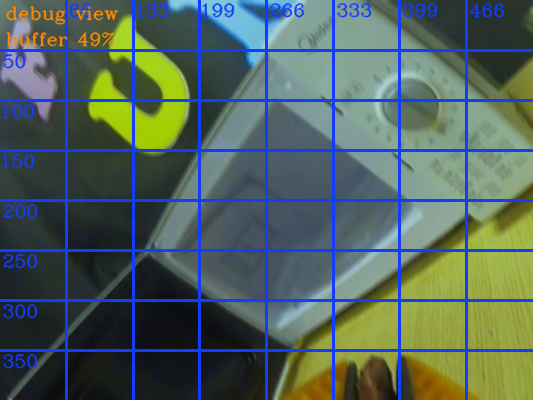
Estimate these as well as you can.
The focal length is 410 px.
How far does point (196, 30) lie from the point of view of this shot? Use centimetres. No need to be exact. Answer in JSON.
{"estimate_cm": 78}
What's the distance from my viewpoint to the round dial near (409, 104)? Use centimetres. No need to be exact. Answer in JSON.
{"estimate_cm": 26}
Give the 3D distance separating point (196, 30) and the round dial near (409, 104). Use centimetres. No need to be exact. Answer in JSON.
{"estimate_cm": 66}
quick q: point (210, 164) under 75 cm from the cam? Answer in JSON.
{"estimate": true}
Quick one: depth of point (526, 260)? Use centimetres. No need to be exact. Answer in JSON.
{"estimate_cm": 24}
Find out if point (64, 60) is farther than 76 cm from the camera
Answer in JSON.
{"estimate": true}
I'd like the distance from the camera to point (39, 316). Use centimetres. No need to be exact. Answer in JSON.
{"estimate_cm": 101}
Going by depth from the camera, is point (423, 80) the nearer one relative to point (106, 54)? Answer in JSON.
{"estimate": true}
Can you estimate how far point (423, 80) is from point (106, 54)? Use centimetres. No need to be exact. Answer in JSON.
{"estimate_cm": 89}
